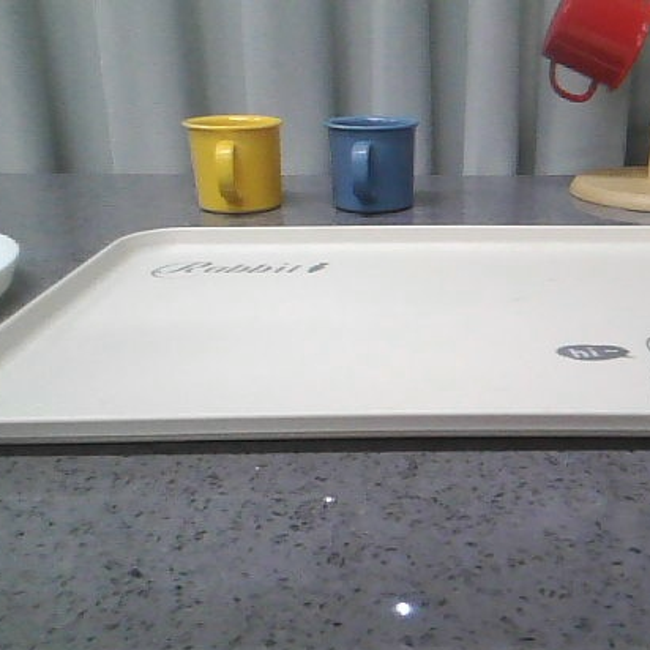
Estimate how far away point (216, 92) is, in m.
0.816
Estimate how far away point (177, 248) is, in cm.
50.3
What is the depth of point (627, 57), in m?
0.612
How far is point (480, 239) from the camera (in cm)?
50.8
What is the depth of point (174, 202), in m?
0.785
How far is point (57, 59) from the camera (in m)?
0.802
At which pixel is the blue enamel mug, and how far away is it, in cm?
(373, 156), 59.3 cm
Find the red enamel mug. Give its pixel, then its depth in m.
(606, 41), 0.609 m
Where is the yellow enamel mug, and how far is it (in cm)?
(239, 158), 59.0 cm
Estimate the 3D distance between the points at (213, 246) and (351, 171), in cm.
14.5
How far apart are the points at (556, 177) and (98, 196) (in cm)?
49.6
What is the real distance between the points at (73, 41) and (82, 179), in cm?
13.7
